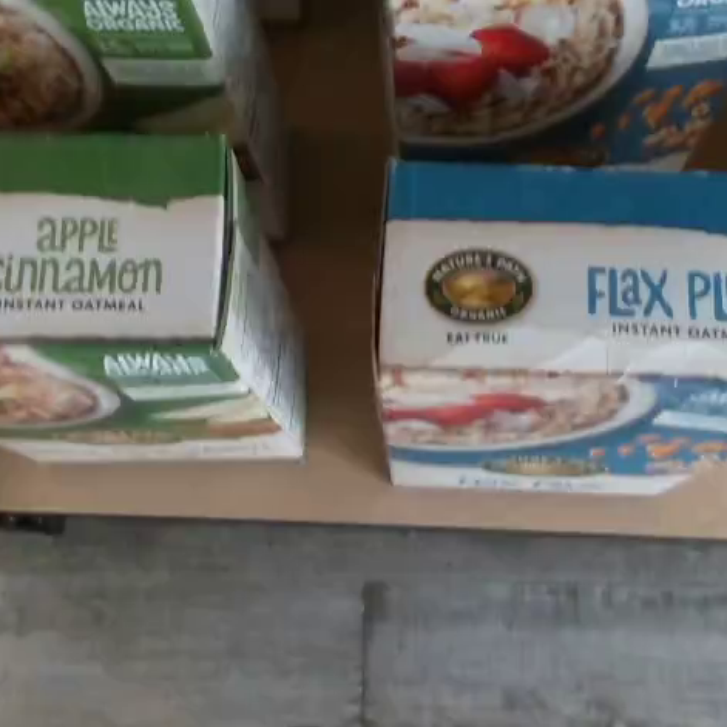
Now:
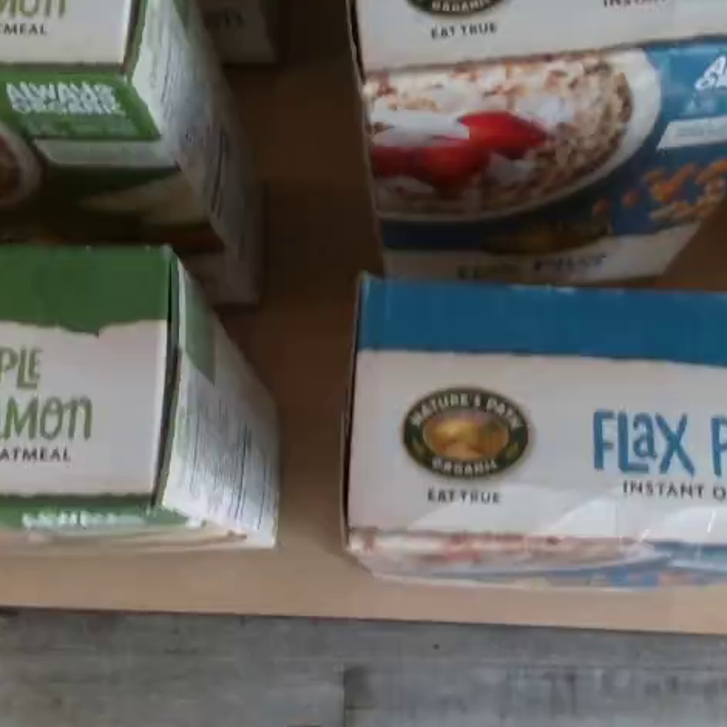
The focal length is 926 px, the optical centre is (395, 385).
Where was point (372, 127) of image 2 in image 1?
[397, 41]
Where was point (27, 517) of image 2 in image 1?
[108, 360]
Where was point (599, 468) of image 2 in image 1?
[592, 313]
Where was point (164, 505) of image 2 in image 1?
[222, 351]
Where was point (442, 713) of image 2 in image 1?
[454, 625]
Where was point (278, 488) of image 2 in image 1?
[305, 404]
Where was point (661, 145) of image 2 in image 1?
[650, 65]
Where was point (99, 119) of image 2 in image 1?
[160, 36]
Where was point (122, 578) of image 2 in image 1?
[163, 487]
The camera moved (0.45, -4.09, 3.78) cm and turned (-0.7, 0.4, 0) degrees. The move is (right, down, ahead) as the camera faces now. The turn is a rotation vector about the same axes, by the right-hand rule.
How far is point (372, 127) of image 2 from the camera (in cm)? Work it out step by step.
Same point in image 1: (397, 41)
Lens distortion: small
With the camera's turn undone = (397, 41) rotated by (0.7, -0.4, 0) degrees = (391, 28)
Parallax in y = 28 − 127 = -99 px
Pixels from centre = 28 − 385 = -357 px
Depth = (focal length × move down − pixels from centre × move ahead) ÷ parallax = (926 × (-4.09) − (-357) × 3.78) ÷ (-99) = (-3787.34 − (-1349.46)) ÷ (-99) = -2437.88 ÷ (-99) = 24.6 cm
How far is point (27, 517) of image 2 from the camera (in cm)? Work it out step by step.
Same point in image 1: (108, 360)
Lens distortion: small
With the camera's turn undone = (108, 360) rotated by (0.7, -0.4, 0) degrees = (101, 349)
Parallax in y = 349 − 517 = -168 px
Pixels from centre = 349 − 385 = -36 px
Depth = (focal length × move down − pixels from centre × move ahead) ÷ parallax = (926 × (-4.09) − (-36) × 3.78) ÷ (-168) = (-3787.34 − (-136.08)) ÷ (-168) = -3651.26 ÷ (-168) = 21.7 cm
